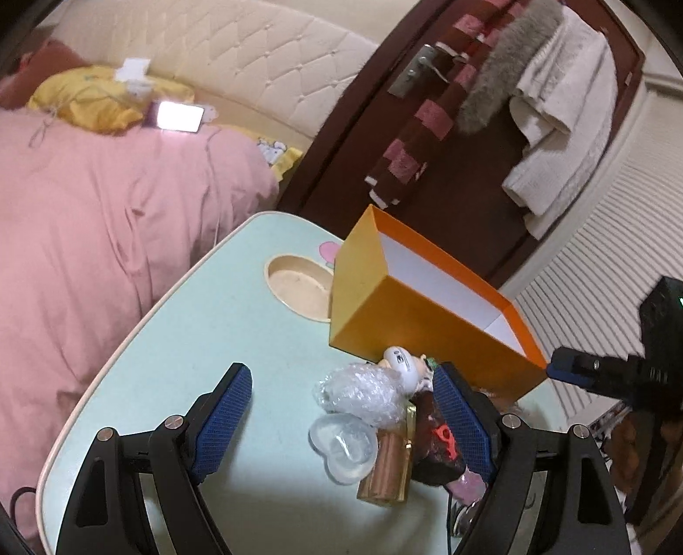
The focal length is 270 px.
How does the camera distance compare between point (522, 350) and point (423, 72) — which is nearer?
point (522, 350)

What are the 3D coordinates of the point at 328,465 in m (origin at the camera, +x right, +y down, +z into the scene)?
(-0.006, 0.091, 0.108)

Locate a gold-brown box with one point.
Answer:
(389, 469)

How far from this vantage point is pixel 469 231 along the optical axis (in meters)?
0.778

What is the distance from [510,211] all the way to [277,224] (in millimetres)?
769

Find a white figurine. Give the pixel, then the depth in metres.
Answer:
(402, 364), 0.152 metres

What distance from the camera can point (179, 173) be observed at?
0.368 metres

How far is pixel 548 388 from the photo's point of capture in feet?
1.189

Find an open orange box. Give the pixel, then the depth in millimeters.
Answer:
(413, 320), 163 millimeters

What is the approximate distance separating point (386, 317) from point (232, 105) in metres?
0.774

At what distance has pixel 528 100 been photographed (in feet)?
1.592

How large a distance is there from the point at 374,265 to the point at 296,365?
77 mm

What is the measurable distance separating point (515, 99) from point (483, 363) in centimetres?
74.6

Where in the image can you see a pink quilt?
[101, 241]

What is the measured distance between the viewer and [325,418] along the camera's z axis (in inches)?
4.98

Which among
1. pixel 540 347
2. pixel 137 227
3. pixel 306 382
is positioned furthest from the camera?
pixel 540 347

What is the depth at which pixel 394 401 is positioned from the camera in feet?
0.413

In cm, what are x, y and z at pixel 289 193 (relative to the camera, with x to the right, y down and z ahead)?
(-15.0, -24.7, 75.6)

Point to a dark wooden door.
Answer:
(452,140)

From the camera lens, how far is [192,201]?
344mm

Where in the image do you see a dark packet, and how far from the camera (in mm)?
(439, 447), 121 mm

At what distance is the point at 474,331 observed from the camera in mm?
167

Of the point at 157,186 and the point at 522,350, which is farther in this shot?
the point at 157,186
